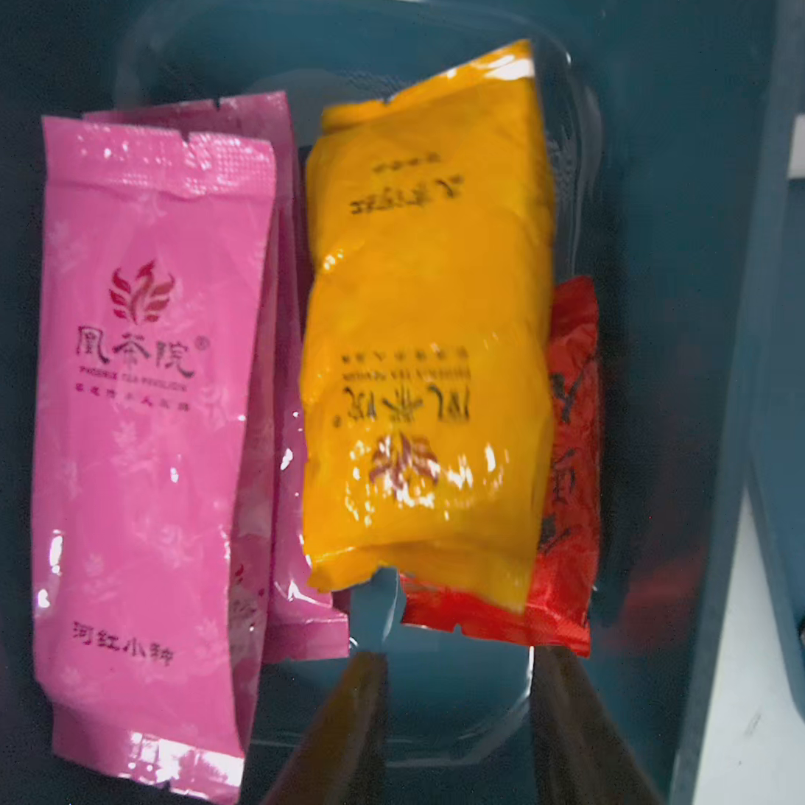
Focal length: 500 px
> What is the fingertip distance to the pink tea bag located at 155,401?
8 cm.
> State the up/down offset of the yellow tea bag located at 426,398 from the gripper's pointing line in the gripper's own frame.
Up 4 cm.
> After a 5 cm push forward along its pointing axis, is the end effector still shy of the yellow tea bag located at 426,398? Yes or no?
No.
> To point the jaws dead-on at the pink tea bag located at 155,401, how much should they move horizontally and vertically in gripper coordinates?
Left 6 cm and up 3 cm.
